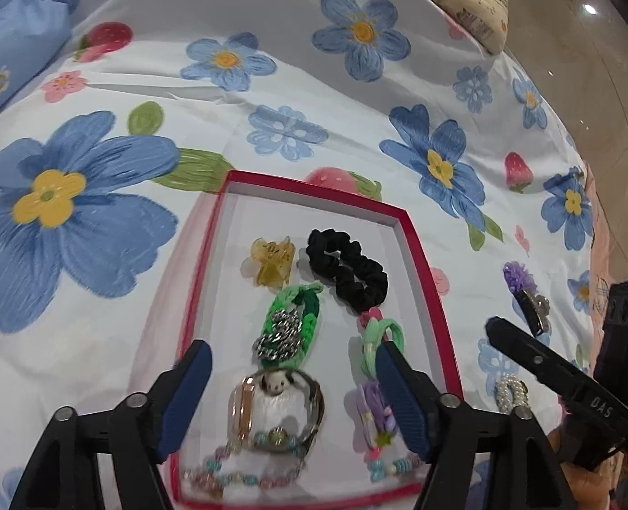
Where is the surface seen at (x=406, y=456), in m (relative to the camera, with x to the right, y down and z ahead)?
(0.076, 0.153, 0.164)

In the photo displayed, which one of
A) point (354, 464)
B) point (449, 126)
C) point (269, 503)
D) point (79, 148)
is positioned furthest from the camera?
point (449, 126)

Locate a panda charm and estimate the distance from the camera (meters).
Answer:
(275,382), 0.165 meters

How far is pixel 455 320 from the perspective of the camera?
0.939 feet

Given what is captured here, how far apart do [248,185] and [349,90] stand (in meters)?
0.288

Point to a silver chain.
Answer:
[291,330]

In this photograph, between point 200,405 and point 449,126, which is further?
point 449,126

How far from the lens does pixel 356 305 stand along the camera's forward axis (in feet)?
0.778

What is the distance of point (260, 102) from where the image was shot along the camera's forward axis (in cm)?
35.2

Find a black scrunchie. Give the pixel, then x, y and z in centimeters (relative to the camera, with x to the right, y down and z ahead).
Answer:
(349, 270), at (3.2, 1.3, 24.7)

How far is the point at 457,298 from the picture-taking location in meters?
0.310

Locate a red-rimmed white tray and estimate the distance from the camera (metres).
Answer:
(423, 265), 0.278 metres

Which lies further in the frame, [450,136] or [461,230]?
[450,136]

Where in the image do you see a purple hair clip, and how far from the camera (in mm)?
(525,292), 378 mm

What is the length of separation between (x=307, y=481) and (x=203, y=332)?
12.8cm

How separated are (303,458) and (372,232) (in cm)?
24.6

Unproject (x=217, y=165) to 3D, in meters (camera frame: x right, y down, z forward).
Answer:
(-0.106, -0.102, 0.287)

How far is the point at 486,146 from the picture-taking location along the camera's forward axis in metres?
0.528

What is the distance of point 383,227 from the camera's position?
333mm

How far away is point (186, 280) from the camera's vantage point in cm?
20.0

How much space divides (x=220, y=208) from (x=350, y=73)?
0.344m

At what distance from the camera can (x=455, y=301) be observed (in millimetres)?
305
